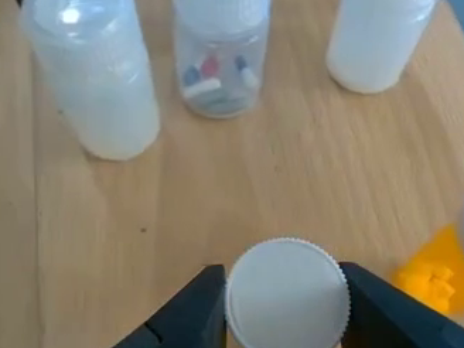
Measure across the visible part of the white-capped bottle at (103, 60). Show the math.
Actual span ≈ 3.2 cm
Edge pixels: (49, 84), (143, 43)
Span in the image = √((143 − 49)² + (84 − 43)²) = 103 px
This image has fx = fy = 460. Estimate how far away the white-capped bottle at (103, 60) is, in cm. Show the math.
Distance = focal length × actual span / span in the image = 460 × 3.2 / 103 = 14.3 cm
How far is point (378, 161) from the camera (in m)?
0.178
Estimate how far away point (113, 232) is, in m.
0.162
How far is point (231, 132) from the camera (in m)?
0.181
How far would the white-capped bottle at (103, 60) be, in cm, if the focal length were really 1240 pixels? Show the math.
Distance = focal length × actual span / span in the image = 1240 × 3.2 / 103 = 38.5 cm
